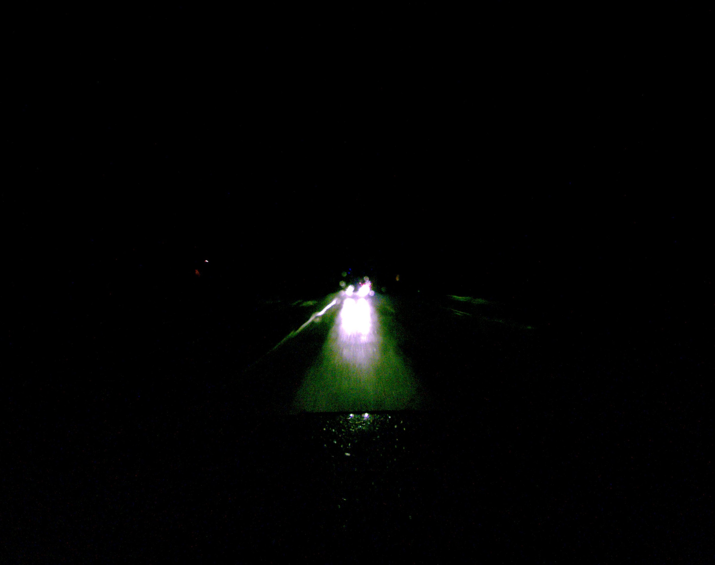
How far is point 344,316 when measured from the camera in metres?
12.8

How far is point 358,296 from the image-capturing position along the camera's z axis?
28.0 m

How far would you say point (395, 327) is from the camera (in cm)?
903

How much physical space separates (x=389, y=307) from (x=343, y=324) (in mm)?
6669

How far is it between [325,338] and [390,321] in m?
3.58

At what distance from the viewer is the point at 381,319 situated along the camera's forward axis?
36.6 ft

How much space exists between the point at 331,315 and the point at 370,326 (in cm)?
421

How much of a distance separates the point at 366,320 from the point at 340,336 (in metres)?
3.39

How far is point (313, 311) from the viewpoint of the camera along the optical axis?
13760mm

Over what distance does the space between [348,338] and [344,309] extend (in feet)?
27.2

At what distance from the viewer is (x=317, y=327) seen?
9608mm

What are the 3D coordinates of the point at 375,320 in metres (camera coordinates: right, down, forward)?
(0.73, 1.53, 10.88)

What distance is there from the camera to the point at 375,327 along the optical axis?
933 cm

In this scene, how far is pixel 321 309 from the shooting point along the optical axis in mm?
14775

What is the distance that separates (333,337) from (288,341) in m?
1.37

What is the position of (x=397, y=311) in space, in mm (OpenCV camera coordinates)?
(2122, 1451, 13956)

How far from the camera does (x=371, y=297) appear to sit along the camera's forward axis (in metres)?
26.4

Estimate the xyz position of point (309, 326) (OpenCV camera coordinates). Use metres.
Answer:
(-1.91, 1.61, 9.73)
